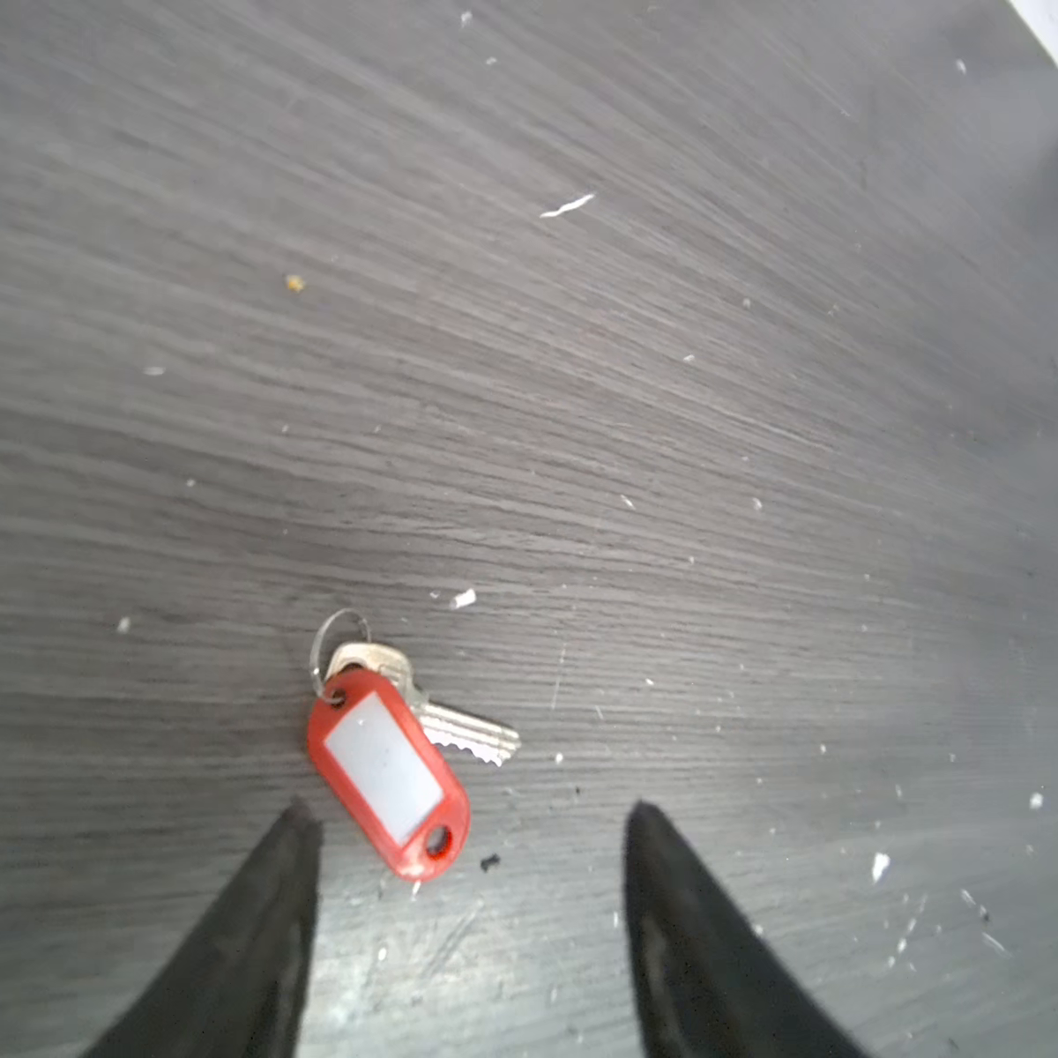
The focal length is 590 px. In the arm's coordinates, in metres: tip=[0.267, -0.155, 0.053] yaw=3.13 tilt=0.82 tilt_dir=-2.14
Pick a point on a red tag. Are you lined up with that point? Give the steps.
Red tag: at (386, 778)
Where the gripper would land if lowered straight down: (379, 798)
Offset right in the picture: about 0.001 m
Offset up in the picture: about 0.004 m
Picture right, in the arm's axes = (cos(yaw), sin(yaw)) = (cos(3.13), sin(3.13)) = (-1.000, 0.012)
Picture up, in the arm's axes = (-sin(yaw), cos(yaw)) = (-0.012, -1.000)
Move = offset right * picture right + offset up * picture up = 0.001 * (-1.000, 0.012) + 0.004 * (-0.012, -1.000) = (-0.001, -0.004) m
Target = tip + move = (0.267, -0.155) + (-0.001, -0.004) = (0.266, -0.159) m
Distance to move = sqrt((-0.001)^2 + (-0.004)^2) = 0.004 m
Lined up (within 0.02 m)? 0.004 < 0.02, so yes
